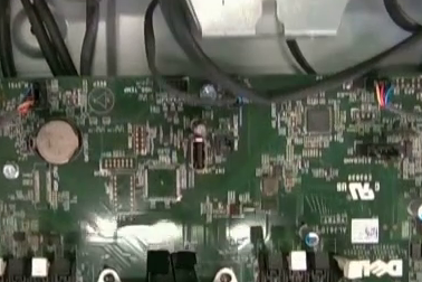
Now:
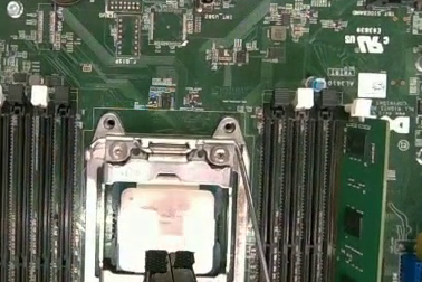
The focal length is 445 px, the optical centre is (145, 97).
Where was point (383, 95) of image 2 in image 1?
[376, 240]
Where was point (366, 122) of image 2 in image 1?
out of view
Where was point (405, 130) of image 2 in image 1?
[399, 273]
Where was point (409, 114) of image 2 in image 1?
[402, 257]
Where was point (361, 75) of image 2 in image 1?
[353, 221]
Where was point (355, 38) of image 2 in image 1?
[347, 186]
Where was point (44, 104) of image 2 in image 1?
[44, 274]
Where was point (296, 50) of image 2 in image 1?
[289, 201]
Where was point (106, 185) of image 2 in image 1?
out of view
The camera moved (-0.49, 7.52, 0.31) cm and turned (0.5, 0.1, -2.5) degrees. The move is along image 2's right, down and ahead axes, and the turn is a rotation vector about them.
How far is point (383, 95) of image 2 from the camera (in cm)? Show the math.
Same point in image 1: (376, 240)
Lens distortion: small
With the camera's turn undone = (376, 240) rotated by (-0.5, -0.1, 2.5) degrees = (369, 254)
Parallax in y = 254 - 95 = 159 px
Pixels from centre = 254 - 97 = 157 px
Depth = (focal length × move down - pixels from centre × move ahead) / parallax = (445 × 7.52 - 157 × 0.31) / 159 = (3346.4 - 48.67) / 159 = 3297.73 / 159 = 20.7 cm
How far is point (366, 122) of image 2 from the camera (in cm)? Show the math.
Same point in image 1: out of view, so can't triangulate
Depth by eye ≈ 18.2 cm
